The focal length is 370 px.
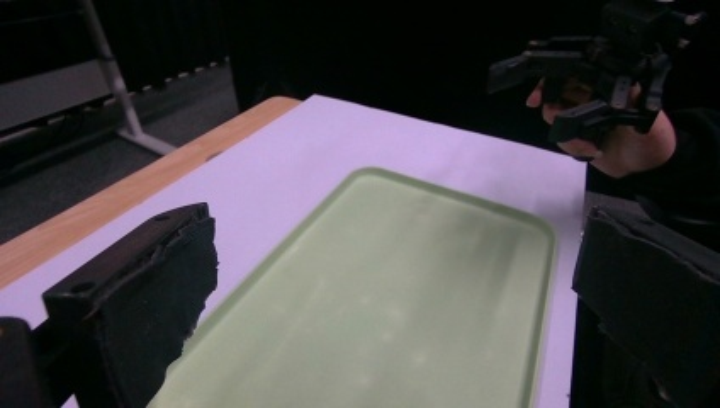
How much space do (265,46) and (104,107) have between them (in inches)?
52.00

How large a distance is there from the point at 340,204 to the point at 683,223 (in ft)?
1.209

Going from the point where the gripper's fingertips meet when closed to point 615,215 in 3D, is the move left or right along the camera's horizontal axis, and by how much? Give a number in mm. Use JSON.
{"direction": "right", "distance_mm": 45}

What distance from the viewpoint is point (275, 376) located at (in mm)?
294

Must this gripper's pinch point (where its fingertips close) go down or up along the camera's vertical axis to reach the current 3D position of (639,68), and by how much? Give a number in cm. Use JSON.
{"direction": "up", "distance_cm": 11.5}

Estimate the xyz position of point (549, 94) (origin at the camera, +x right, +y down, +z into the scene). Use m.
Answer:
(0.183, -0.106, 0.354)

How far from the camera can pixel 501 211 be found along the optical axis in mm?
455

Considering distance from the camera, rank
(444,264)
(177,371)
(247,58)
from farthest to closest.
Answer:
(247,58), (444,264), (177,371)

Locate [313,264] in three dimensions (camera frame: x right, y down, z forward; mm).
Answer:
(-49, 63, 388)

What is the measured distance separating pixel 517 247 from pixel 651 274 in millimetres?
370

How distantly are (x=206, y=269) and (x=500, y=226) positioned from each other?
41.0 cm

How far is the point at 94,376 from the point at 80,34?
6.740 feet

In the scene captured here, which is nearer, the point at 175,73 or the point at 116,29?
the point at 116,29

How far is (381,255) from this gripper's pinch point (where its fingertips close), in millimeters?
292

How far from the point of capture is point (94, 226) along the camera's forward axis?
0.453m

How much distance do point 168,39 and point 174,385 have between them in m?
2.435

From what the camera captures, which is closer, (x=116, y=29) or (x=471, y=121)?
(x=471, y=121)

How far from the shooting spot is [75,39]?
5.132 ft

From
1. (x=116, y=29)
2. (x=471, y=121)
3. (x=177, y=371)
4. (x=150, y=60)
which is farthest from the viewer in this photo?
(x=150, y=60)

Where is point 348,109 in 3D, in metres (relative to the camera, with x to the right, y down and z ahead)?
(-0.021, -0.178, 0.695)

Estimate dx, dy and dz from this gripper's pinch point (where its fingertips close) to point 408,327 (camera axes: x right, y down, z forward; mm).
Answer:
(34, 103, 219)

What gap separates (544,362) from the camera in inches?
12.25

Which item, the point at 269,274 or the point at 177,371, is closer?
the point at 177,371

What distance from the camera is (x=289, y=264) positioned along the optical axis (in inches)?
15.21

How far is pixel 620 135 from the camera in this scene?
348mm

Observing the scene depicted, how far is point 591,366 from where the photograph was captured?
309 mm

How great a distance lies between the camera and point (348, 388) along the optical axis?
0.289 metres
